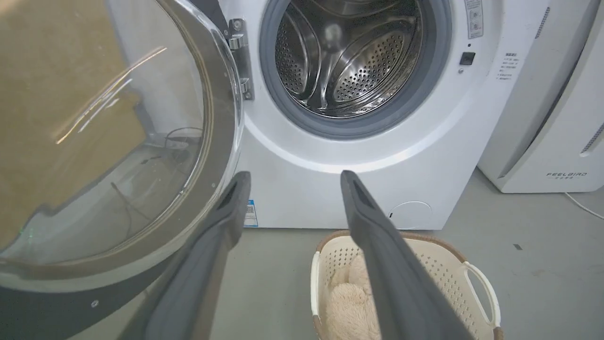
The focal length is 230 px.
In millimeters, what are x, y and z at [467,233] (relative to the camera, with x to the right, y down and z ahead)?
(506, 209, 675)

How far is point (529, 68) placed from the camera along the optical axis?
0.651 metres

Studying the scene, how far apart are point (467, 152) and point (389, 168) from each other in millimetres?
171

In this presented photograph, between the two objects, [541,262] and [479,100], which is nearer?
[479,100]

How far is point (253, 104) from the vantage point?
1.566 ft

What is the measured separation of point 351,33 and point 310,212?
0.571 m

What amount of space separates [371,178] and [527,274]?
489 millimetres

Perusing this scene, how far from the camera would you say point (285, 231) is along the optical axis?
2.279 feet

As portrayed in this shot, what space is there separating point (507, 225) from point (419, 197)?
37.3 centimetres

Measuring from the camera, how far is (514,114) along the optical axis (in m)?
0.722

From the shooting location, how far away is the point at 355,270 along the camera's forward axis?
0.484 m

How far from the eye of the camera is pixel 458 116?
45.5 cm

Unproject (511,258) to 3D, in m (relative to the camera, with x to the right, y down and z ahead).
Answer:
(0.581, 0.260, 0.599)

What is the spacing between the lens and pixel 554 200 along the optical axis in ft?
2.479

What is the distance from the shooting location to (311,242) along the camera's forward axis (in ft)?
2.147

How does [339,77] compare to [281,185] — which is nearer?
[281,185]

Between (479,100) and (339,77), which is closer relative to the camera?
(479,100)

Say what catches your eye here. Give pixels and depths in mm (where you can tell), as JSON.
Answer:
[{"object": "white washing machine", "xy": [330, 189], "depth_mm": 576}, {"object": "cream laundry basket", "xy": [471, 279]}]
